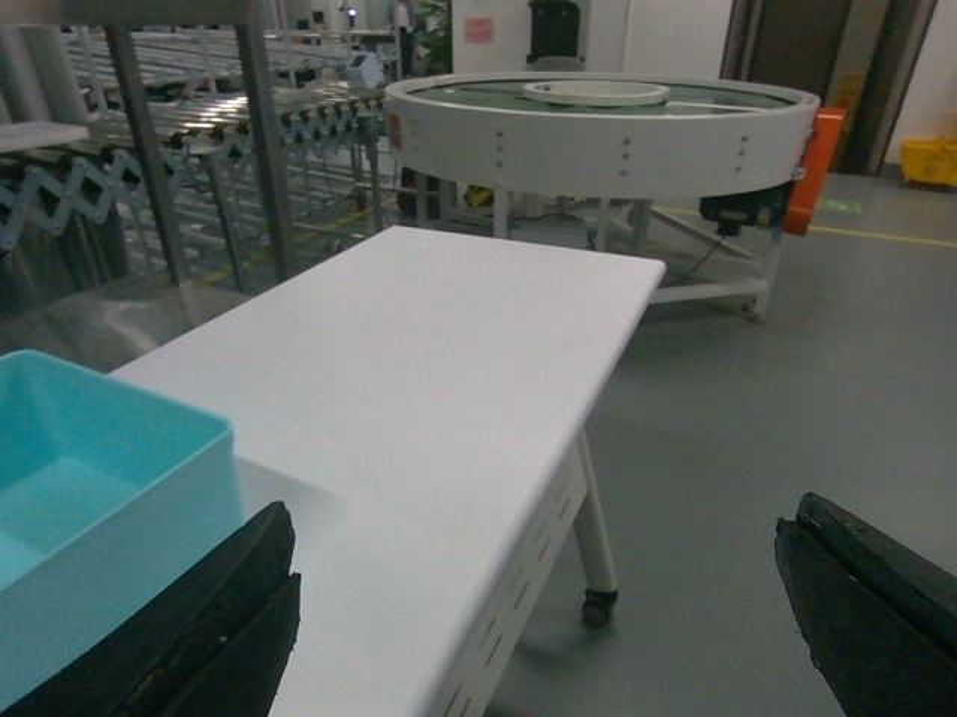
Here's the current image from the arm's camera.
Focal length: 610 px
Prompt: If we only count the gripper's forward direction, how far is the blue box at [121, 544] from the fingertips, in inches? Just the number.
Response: 6.1

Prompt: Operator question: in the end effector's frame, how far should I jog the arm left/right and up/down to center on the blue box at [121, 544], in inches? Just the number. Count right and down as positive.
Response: (-8.0, 6.7)

